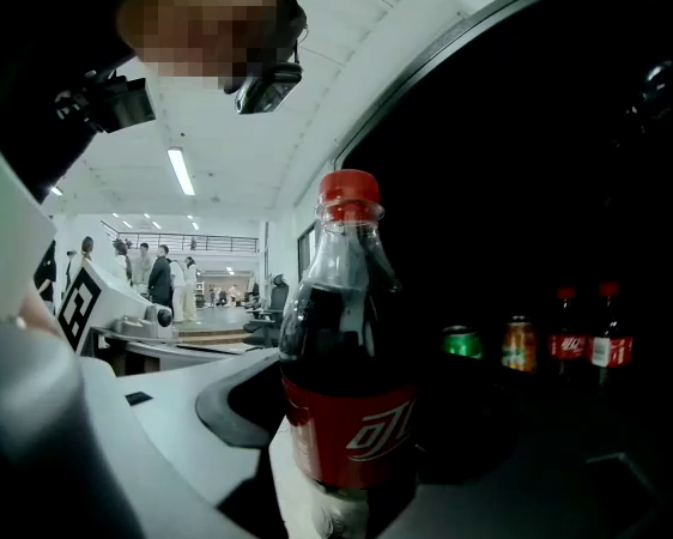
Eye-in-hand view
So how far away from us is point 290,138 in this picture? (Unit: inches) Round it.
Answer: 82 inches
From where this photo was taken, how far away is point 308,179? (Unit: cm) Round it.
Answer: 258 centimetres
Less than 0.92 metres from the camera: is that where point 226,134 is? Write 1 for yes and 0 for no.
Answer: 0
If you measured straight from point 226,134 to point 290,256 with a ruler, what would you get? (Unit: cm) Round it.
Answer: 215 centimetres
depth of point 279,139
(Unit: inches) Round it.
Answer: 82 inches
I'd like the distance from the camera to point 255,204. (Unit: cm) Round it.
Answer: 376 centimetres
